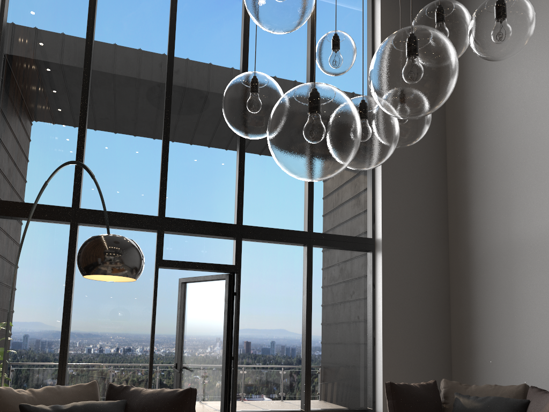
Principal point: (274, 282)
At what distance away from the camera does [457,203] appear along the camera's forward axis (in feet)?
19.1

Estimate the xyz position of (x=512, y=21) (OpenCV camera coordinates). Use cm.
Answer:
(68, -75, 134)

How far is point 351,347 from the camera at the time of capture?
5.64m

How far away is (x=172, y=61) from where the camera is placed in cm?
526

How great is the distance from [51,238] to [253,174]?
2.30 m

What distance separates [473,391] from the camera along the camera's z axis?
4419 millimetres

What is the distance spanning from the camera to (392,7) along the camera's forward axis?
20.0ft

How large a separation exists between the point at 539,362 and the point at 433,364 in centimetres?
130

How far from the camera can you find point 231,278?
528 centimetres

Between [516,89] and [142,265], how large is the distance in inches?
183

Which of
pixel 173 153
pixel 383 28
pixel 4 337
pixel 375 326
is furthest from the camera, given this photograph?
pixel 383 28

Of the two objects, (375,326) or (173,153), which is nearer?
(173,153)

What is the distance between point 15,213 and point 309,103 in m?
4.39

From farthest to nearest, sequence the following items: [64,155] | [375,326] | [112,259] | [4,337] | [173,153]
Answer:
[375,326], [173,153], [64,155], [4,337], [112,259]

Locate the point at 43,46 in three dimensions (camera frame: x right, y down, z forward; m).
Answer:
(-2.44, -2.49, 4.96)

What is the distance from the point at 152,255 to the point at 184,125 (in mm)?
1538

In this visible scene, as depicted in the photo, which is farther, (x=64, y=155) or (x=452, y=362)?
(x=452, y=362)

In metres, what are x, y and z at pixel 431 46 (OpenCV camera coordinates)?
(0.40, -0.60, 1.19)

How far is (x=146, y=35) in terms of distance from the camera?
532cm

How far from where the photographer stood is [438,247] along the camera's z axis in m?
5.86

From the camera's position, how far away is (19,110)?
4.82 metres

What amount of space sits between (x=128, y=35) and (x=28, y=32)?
102 centimetres

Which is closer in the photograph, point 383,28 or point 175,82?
point 175,82
